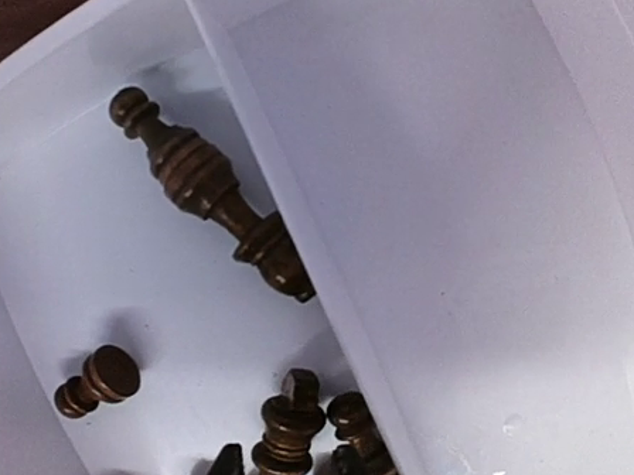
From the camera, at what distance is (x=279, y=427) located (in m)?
0.111

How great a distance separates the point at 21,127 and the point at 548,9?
142 mm

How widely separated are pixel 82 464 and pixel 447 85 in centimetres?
15.5

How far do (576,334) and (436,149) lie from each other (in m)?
0.064

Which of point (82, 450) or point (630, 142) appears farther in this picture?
point (82, 450)

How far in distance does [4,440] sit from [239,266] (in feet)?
0.278

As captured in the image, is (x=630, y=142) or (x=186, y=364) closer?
(x=630, y=142)

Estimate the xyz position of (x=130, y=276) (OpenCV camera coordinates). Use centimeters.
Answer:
(-5.0, 1.1, 12.3)

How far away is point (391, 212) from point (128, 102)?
0.070m

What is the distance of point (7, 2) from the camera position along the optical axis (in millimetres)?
124

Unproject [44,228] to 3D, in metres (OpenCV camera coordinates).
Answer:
(-0.079, -0.002, 0.124)

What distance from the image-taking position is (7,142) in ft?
0.364

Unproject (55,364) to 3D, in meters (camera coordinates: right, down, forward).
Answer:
(-0.078, 0.039, 0.127)

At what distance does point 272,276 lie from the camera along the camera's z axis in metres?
0.111

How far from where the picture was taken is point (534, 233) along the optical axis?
115mm

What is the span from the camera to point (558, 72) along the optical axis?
11.0 centimetres

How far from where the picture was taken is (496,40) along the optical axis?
11.1cm

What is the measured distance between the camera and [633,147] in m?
0.098

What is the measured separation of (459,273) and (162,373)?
0.084 meters

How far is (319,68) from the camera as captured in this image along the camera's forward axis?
11.5 cm
